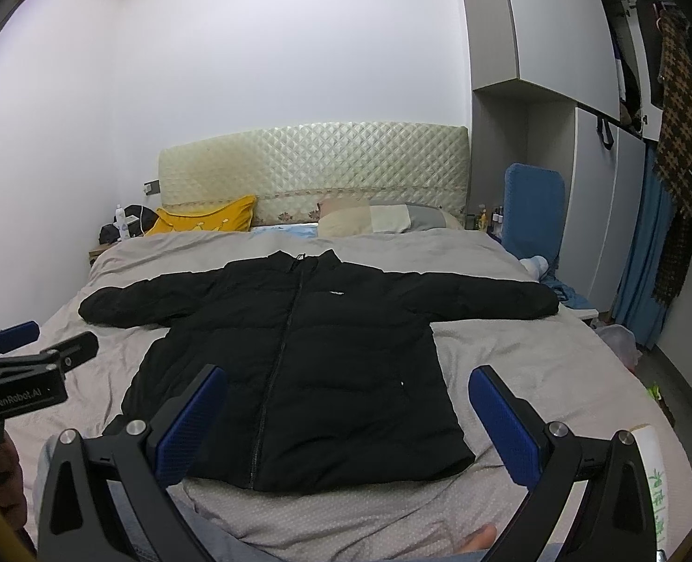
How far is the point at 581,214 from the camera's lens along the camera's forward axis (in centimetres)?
101.1

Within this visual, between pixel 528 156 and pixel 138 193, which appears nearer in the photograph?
pixel 528 156

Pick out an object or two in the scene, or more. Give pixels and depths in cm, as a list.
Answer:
- blue chair (531, 210): 101.1 cm

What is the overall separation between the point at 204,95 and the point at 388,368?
5.452 ft

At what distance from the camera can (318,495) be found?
0.834 feet

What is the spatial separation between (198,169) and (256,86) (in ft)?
1.813

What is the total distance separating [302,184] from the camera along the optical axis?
1.384 meters

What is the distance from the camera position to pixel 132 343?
0.551 meters

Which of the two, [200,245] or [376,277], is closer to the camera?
[376,277]

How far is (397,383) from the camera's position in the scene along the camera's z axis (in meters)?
0.410

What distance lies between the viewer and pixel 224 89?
1210mm

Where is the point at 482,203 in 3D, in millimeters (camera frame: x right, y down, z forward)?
(761, -436, 1432)

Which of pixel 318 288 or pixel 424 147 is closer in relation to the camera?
pixel 318 288

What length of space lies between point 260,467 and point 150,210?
1777 millimetres

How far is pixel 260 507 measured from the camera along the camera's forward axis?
240 mm

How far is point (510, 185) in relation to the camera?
98.0 cm

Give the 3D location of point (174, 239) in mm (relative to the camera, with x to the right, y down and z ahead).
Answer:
(-774, -192, 1120)

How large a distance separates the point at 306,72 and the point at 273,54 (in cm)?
22.7
